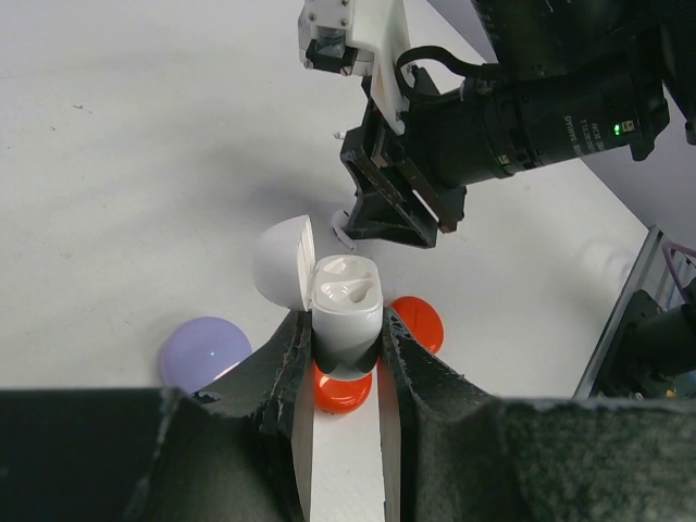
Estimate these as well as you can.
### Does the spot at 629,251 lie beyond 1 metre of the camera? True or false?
false

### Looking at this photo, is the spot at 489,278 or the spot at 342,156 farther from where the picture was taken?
the spot at 489,278

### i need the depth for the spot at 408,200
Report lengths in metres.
0.267 metres

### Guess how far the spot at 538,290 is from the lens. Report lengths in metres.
0.435 metres

